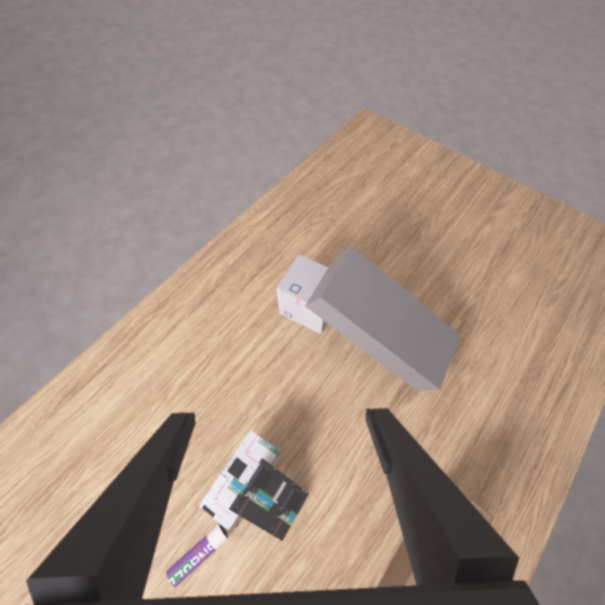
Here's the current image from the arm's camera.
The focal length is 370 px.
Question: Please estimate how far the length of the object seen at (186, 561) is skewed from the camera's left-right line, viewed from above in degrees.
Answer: 40

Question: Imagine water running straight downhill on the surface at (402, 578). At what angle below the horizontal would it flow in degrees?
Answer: 89

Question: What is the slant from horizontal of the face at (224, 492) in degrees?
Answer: 0

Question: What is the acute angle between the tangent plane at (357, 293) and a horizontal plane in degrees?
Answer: 27

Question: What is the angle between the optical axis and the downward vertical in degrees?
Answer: 28

